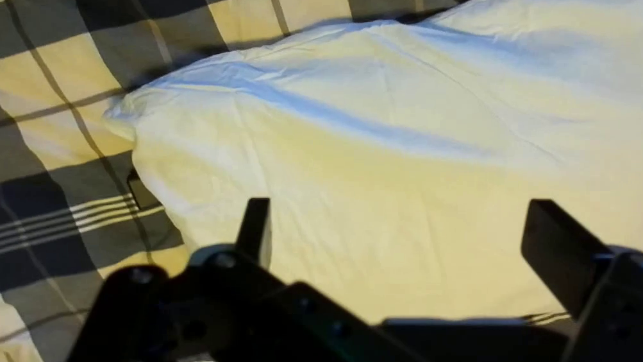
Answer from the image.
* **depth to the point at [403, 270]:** 59.6cm
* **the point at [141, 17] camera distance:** 54.1cm
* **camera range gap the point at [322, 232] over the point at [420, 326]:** 48.2cm
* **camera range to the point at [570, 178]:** 52.4cm
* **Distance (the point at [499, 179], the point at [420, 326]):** 46.2cm
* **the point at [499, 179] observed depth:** 52.1cm
